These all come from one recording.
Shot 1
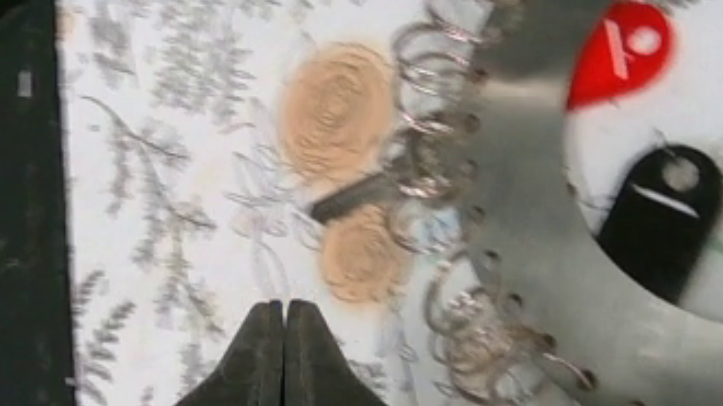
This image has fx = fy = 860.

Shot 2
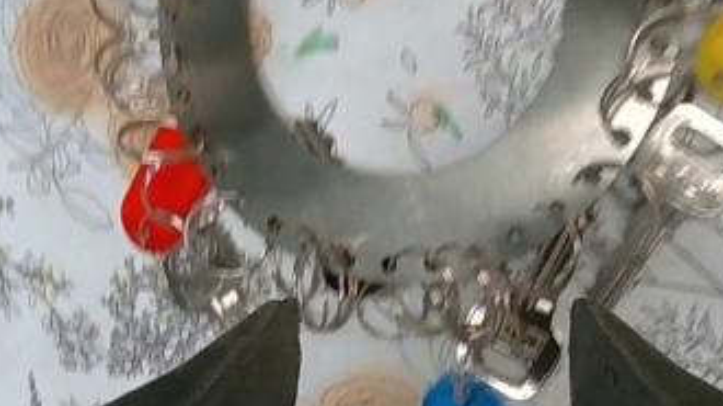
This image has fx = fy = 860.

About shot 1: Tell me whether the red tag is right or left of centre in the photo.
right
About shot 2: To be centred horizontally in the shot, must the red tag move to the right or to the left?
right
